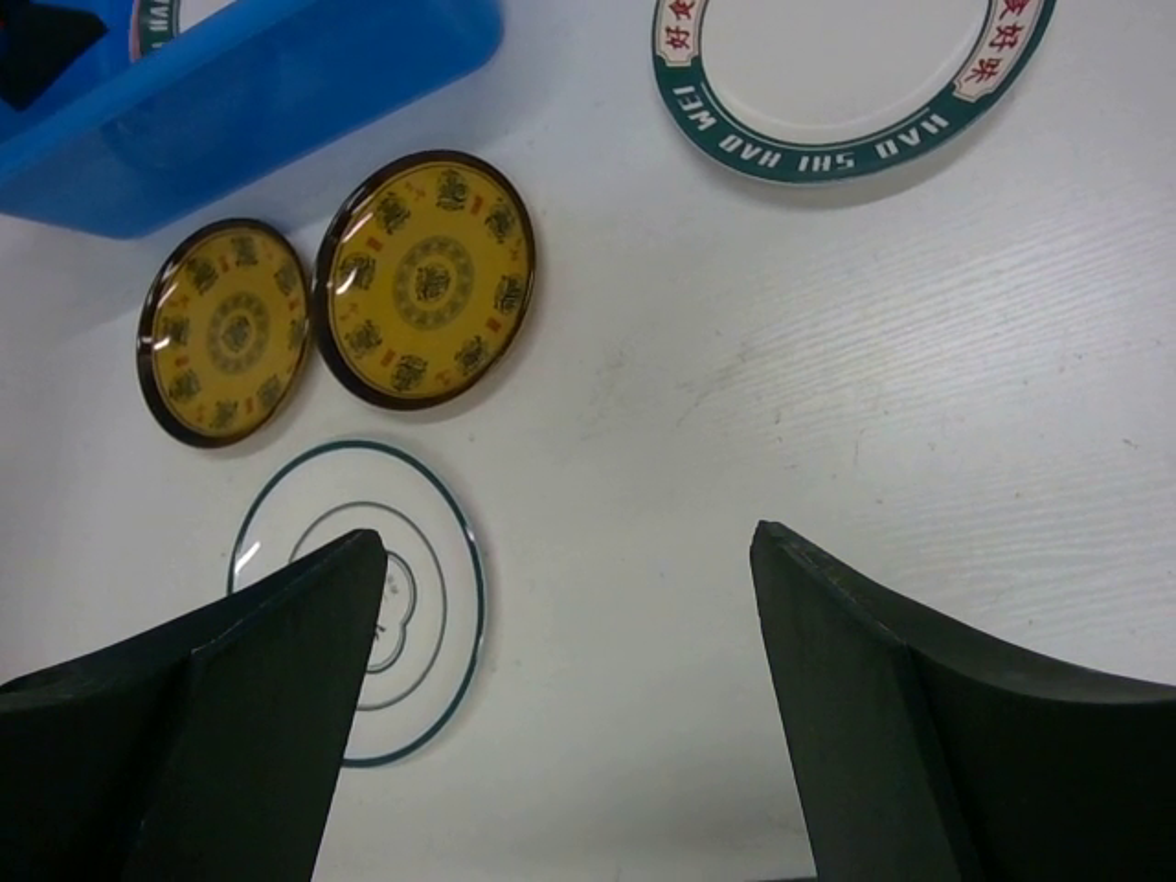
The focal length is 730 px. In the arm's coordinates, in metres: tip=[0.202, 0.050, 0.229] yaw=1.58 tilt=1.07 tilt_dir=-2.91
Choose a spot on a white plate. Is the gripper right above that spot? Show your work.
White plate: at (421, 612)
Spot straight below the gripper: (752, 550)
Offset right in the picture: about -0.184 m
Offset up in the picture: about -0.031 m
Picture right, in the arm's axes = (cos(yaw), sin(yaw)) = (cos(1.58), sin(1.58)) = (-0.009, 1.000)
Picture up, in the arm's axes = (-sin(yaw), cos(yaw)) = (-1.000, -0.009)
Move = offset right * picture right + offset up * picture up = -0.184 * (-0.009, 1.000) + (-0.031) * (-1.000, -0.009) = (0.033, -0.184) m
New position = tip + move = (0.202, 0.050) + (0.033, -0.184) = (0.235, -0.134) m
Length of the move = sqrt(0.033^2 + (-0.184)^2) = 0.187 m
Lined up (within 0.02 m)? 0.187 >= 0.02, so no
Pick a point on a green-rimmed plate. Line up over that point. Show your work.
Green-rimmed plate: at (846, 74)
Spot straight below the gripper: (752, 550)
Offset right in the picture: about 0.058 m
Offset up in the picture: about 0.225 m
Picture right, in the arm's axes = (cos(yaw), sin(yaw)) = (cos(1.58), sin(1.58)) = (-0.009, 1.000)
Picture up, in the arm's axes = (-sin(yaw), cos(yaw)) = (-1.000, -0.009)
Move = offset right * picture right + offset up * picture up = 0.058 * (-0.009, 1.000) + 0.225 * (-1.000, -0.009) = (-0.226, 0.056) m
New position = tip + move = (0.202, 0.050) + (-0.226, 0.056) = (-0.024, 0.106) m
Length of the move = sqrt((-0.226)^2 + 0.056^2) = 0.233 m
Already lined up (within 0.02 m)? 0.233 >= 0.02, so no
